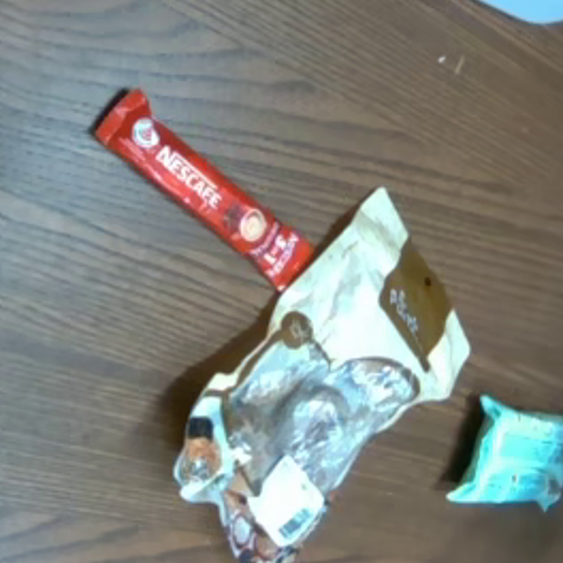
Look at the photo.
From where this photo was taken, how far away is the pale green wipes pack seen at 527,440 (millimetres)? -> 526 mm
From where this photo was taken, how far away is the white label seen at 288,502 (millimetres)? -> 417 mm
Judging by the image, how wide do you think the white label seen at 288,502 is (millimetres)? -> 40 mm
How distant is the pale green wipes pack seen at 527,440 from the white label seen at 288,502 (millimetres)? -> 223 mm
